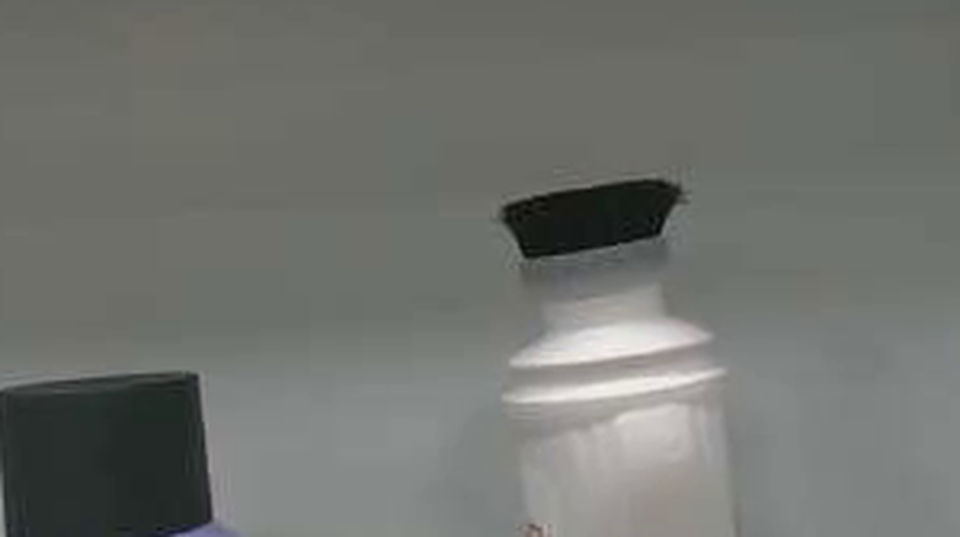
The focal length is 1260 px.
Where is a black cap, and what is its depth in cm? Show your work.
Position in the image: (104, 455)
Edges: (0, 471), (201, 454)
Apparent span = √((201 - 0)² + (471 - 454)²) = 202 px
True span ≈ 3.2 cm
Depth = focal length · true span / apparent span = 1260 · 3.2 / 202 = 20.0 cm
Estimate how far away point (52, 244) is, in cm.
27.9
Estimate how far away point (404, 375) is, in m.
0.281
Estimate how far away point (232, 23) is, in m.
0.275
